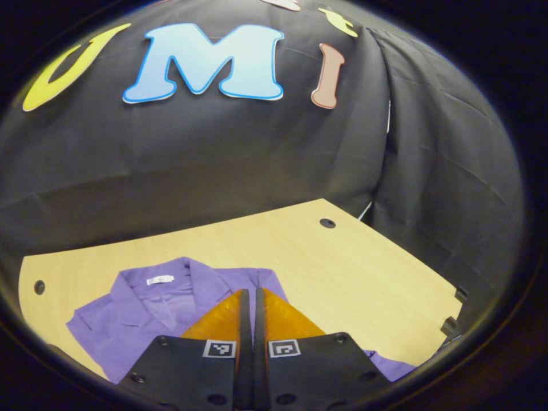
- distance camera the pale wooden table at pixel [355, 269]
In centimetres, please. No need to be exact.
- 40 centimetres or so.
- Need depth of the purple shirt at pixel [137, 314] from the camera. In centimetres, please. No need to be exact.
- Looks like 18 centimetres.
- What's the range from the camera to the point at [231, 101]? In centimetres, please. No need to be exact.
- Around 35 centimetres.
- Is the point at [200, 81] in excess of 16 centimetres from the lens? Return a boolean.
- True
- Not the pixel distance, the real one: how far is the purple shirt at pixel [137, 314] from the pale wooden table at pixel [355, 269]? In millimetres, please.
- Best guess: 469 millimetres.
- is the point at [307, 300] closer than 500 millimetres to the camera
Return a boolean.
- True
